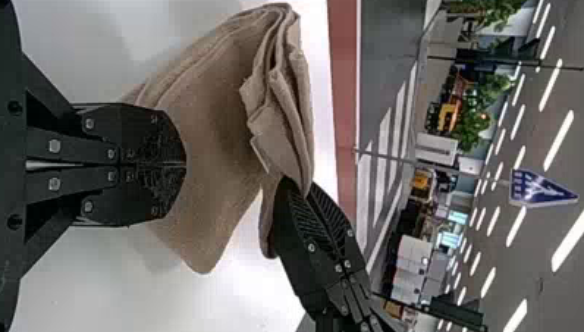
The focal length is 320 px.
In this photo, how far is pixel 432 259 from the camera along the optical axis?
344.49 inches

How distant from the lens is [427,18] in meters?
6.20

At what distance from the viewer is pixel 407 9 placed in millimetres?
4639

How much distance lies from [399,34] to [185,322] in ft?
16.34

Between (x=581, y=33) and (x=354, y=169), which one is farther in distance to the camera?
(x=581, y=33)

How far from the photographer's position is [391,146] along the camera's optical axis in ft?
18.26

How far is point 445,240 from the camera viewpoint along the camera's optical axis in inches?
407.61

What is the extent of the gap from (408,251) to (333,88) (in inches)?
246.53

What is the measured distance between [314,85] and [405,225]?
892.3cm

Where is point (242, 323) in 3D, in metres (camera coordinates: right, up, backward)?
(-0.075, -0.240, -0.482)

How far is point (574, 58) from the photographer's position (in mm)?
6132

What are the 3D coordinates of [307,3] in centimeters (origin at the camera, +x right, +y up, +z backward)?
(2.0, 21.3, -41.4)

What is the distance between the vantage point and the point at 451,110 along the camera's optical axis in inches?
335.46

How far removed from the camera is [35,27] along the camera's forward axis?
0.630 ft

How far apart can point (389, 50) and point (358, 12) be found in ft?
4.69

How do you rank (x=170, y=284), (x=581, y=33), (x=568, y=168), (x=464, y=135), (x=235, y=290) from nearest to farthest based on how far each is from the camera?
(x=170, y=284) → (x=235, y=290) → (x=568, y=168) → (x=581, y=33) → (x=464, y=135)

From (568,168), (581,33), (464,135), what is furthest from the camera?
(464,135)

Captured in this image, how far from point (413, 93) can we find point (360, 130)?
311.6 cm

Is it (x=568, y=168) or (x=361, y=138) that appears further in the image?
(x=568, y=168)

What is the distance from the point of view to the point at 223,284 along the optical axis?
1.369 ft

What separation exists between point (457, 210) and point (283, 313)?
456.20 inches

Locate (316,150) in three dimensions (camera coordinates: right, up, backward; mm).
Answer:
(43, 27, -562)

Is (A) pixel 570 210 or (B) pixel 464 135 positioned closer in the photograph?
(A) pixel 570 210
